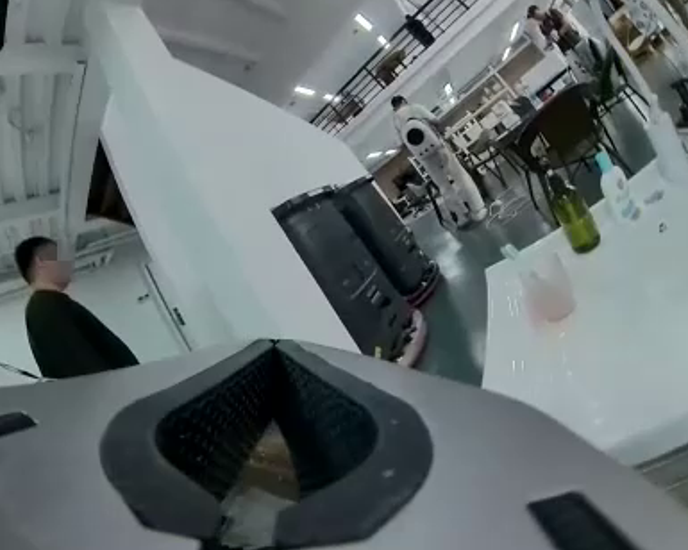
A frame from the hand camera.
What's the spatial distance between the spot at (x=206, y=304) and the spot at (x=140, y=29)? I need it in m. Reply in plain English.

Straight-line distance, the spot at (x=206, y=304) to the spot at (x=140, y=29): 1.51 m.

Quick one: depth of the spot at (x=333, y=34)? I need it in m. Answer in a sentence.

The distance between the camera and the spot at (x=333, y=34) comes out to 4.25 m.

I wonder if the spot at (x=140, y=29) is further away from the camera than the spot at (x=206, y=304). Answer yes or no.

No

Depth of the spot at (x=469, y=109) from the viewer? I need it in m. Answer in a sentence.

The spot at (x=469, y=109) lies at roughly 4.54 m from the camera.

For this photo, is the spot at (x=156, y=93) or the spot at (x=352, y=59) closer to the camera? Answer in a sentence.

Looking at the spot at (x=156, y=93) and the spot at (x=352, y=59), the camera sits closer to the spot at (x=156, y=93).

